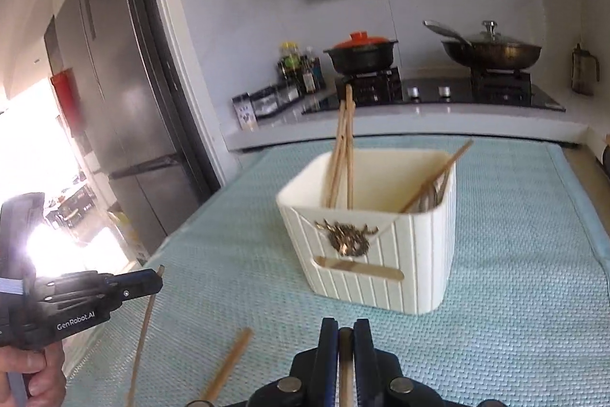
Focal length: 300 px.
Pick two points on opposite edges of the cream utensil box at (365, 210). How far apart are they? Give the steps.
Real span ≈ 17.5 cm
Opposite edges: (363, 304), (367, 149)
Apparent span = √((367 − 363)² + (304 − 149)²) = 155 px
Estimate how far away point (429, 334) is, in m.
0.275
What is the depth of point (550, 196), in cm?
39.2
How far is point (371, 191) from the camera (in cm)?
35.0
